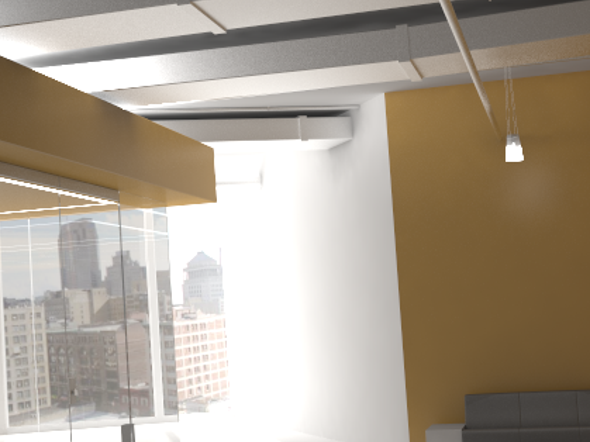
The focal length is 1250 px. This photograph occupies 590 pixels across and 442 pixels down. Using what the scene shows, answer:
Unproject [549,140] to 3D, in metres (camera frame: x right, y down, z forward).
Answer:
(3.02, -0.97, 15.31)

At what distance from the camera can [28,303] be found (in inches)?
436

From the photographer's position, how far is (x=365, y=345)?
16.7m

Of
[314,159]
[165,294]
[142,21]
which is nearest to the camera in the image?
[142,21]

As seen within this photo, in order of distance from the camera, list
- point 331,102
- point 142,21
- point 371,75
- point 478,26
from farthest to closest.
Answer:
1. point 331,102
2. point 371,75
3. point 478,26
4. point 142,21

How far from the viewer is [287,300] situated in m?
19.7

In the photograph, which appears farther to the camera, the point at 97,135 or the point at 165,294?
the point at 165,294

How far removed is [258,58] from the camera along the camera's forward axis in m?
11.6

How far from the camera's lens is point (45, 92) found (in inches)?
416

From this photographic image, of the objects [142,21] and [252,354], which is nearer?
[142,21]

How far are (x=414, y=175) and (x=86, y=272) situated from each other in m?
4.83

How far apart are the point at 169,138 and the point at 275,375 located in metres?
7.44

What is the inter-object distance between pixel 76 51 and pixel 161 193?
2.63 m

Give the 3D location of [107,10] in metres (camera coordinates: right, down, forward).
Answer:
(-1.38, -1.56, 9.15)

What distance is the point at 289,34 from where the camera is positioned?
1210cm

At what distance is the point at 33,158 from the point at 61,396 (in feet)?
7.95

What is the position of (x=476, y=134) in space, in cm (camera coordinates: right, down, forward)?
(219, -105, 1549)

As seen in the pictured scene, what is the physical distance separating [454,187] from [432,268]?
1012 mm

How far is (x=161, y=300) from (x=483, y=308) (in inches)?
153

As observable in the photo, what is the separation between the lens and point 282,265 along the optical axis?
1994 cm

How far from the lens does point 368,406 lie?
16.7 meters

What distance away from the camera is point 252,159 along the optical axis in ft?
69.8

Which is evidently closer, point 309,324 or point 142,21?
point 142,21
